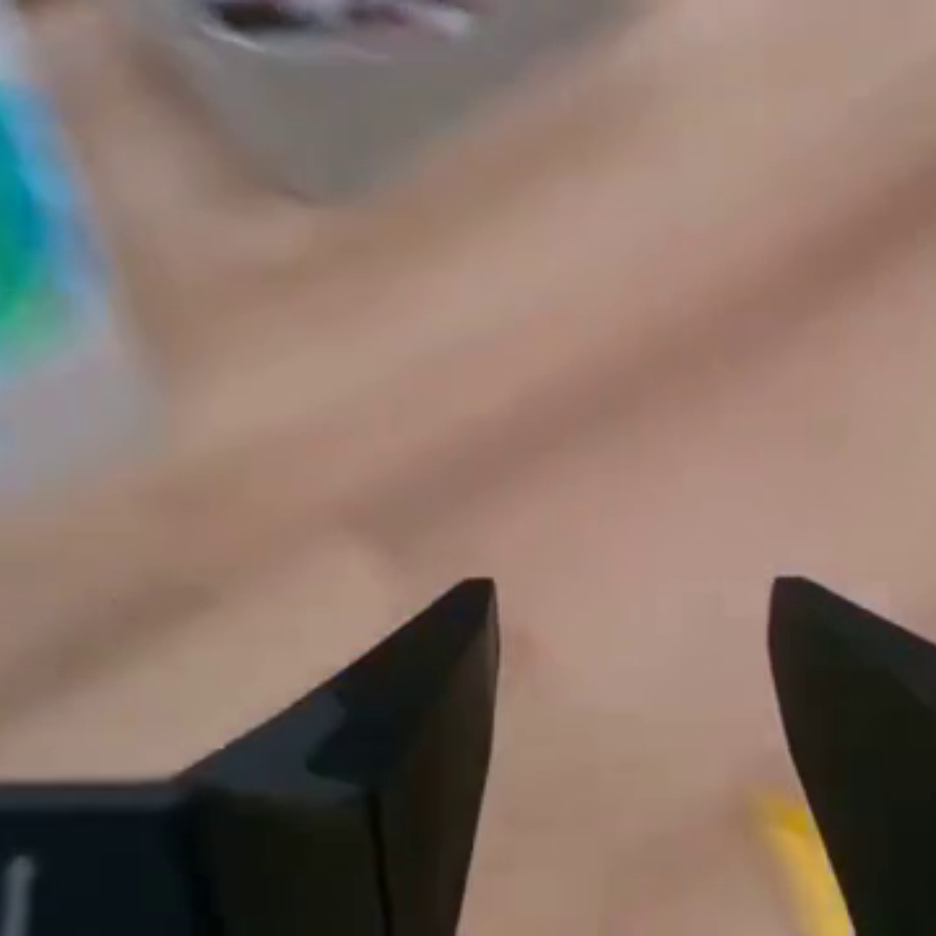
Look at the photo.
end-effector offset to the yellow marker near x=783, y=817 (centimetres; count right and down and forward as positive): [+5.7, +13.1, +11.0]
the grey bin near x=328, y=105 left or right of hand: left
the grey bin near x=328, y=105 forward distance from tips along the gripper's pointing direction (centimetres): 22.0
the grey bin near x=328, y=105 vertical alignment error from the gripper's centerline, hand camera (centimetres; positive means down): -7.7
